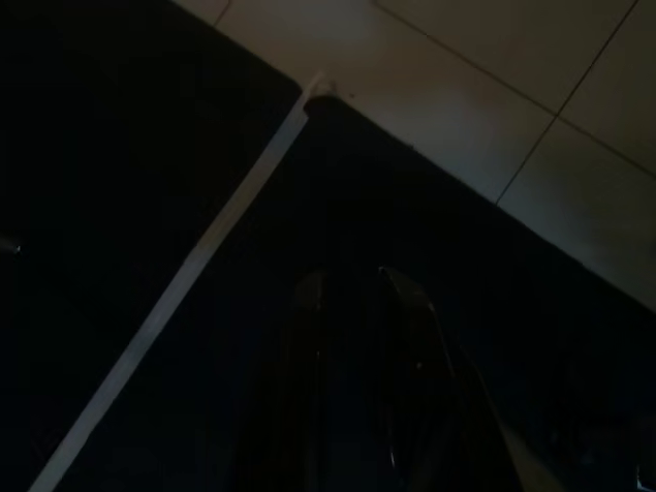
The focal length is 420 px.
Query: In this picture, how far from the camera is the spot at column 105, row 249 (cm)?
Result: Approximately 69.7 centimetres.
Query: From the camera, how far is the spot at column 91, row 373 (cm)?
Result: Approximately 67.9 centimetres.
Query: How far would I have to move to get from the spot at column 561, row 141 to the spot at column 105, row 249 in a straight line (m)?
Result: Approximately 0.790 metres.
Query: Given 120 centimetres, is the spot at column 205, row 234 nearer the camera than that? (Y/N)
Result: Y.
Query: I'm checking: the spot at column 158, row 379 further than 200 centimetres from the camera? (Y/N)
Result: N.
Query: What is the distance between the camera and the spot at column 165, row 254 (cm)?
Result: Approximately 69.2 centimetres.
